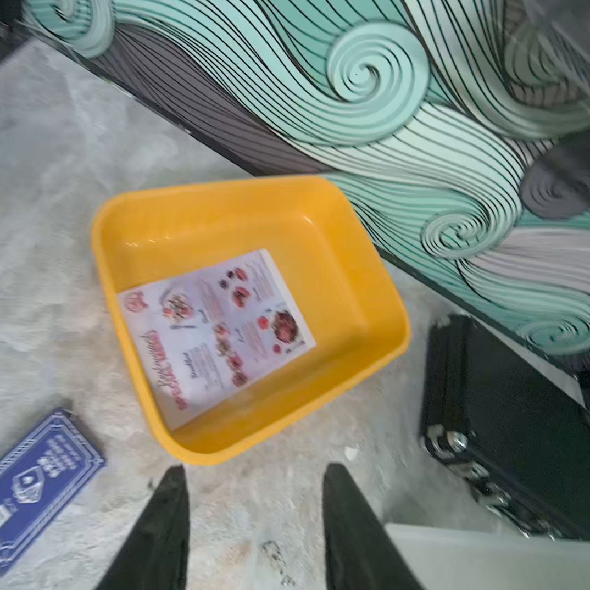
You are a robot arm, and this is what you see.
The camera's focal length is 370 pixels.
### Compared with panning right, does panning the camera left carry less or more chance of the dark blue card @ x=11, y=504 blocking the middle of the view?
more

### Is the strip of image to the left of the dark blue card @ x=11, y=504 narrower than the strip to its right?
yes

